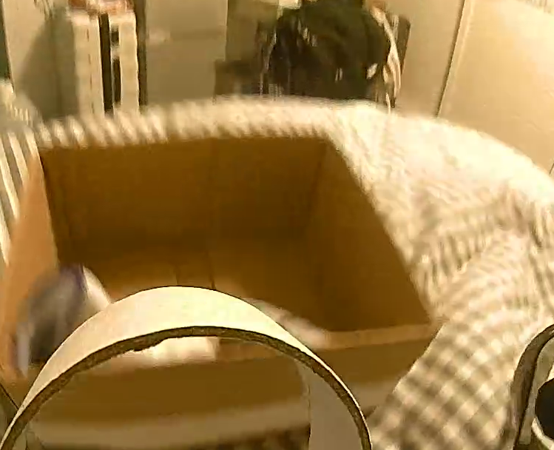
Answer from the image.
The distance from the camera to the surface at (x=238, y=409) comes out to 216 millimeters.
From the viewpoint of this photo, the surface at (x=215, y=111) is 556 millimeters away.
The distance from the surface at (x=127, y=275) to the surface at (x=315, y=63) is 1252 millimeters.
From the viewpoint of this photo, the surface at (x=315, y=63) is 1422 millimeters away.
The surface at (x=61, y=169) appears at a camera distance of 286 millimeters.
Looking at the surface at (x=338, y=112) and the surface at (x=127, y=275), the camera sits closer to the surface at (x=127, y=275).
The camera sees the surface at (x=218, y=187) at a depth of 336 millimeters.
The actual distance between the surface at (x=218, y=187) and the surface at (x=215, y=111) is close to 251 millimeters.
